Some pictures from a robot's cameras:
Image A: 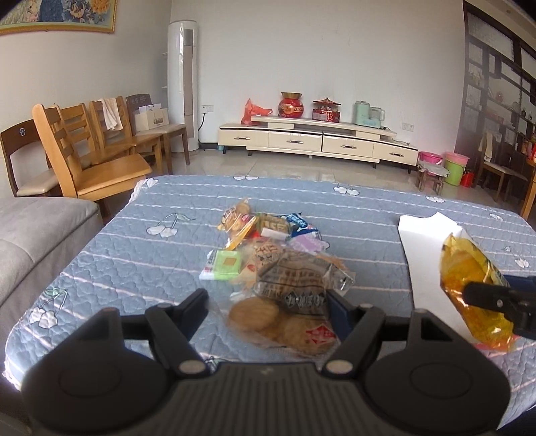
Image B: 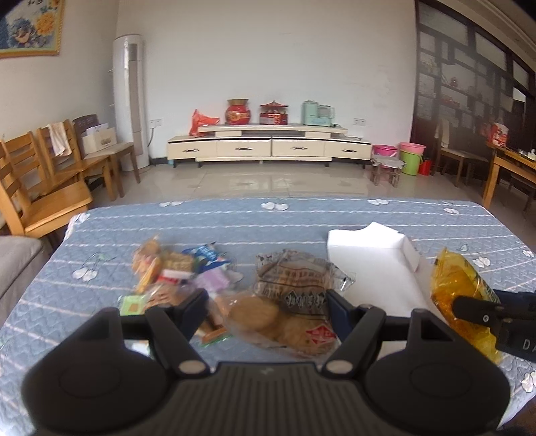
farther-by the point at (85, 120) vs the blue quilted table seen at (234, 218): 1.08 meters.
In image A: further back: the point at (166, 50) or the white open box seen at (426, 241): The point at (166, 50).
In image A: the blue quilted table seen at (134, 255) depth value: 0.37 meters.
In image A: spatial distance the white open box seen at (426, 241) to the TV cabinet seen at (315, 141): 2.15 meters.
